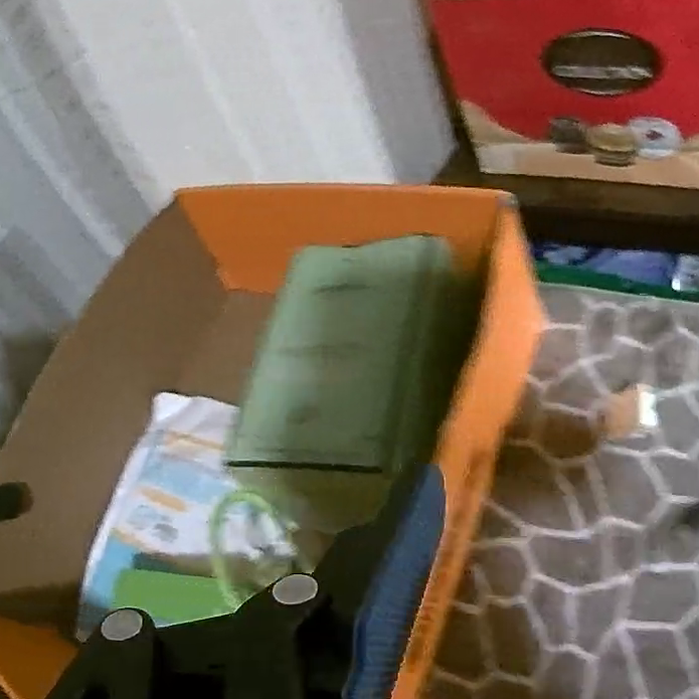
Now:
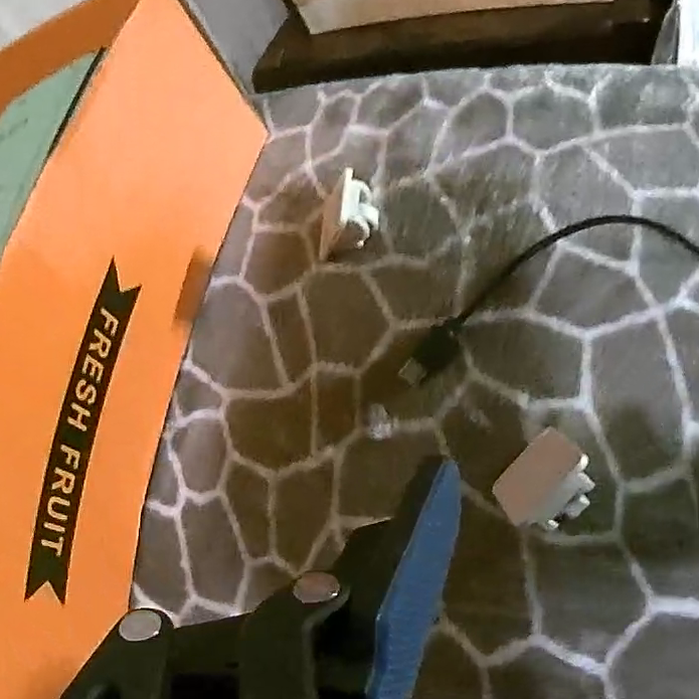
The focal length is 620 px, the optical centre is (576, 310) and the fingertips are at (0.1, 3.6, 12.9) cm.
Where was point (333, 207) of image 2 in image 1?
[626, 408]
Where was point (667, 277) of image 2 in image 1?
out of view
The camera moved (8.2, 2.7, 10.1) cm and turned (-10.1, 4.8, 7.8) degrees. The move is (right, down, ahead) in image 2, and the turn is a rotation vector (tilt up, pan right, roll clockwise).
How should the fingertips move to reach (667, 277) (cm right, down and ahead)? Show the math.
In image 1: out of view, so can't triangulate
Depth by eye ≈ 18.2 cm
Right of the camera = (x - centre x) * depth / focal length = (667 - 576) * 18.2 / 620 = 2.7 cm
Down from the camera = (y - centre y) * depth / focal length = (277 - 310) * 18.2 / 620 = -1.0 cm
From the fingertips = (right, down, depth) - fingertips = (2.7, -1.0, 18.2) - (0.1, 3.6, 12.9) = (2.6, -4.6, 5.3) cm
Between the fingers? no
